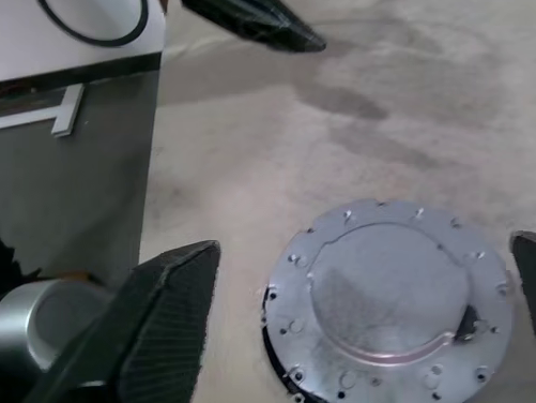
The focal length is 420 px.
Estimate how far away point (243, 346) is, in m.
0.189
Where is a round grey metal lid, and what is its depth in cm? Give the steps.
Position in the image: (388, 314)
Edges: (274, 272), (505, 348)
Apparent size = √((505 - 274)² + (348 - 272)²) = 243 px
Actual size ≈ 8.2 cm
Distance = focal length × actual size / apparent size = 420 × 8.2 / 243 = 14.2 cm
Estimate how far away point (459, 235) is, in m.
0.160
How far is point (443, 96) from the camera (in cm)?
27.7
